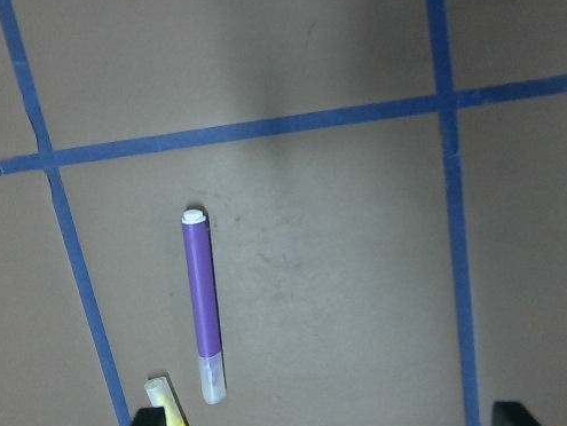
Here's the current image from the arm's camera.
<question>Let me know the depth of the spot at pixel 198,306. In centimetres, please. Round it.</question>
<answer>The depth of the spot at pixel 198,306 is 34 cm.</answer>
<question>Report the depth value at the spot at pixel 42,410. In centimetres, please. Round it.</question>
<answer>In camera coordinates, the spot at pixel 42,410 has a depth of 38 cm.</answer>
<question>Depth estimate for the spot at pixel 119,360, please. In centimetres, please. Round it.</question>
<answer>The spot at pixel 119,360 has a depth from the camera of 36 cm.</answer>
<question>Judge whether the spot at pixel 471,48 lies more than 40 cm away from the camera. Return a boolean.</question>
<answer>False</answer>
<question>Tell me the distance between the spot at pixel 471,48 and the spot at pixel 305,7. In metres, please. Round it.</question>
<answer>The distance separating the spot at pixel 471,48 and the spot at pixel 305,7 is roughly 0.09 m.</answer>
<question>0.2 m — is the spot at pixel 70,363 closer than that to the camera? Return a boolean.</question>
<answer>False</answer>
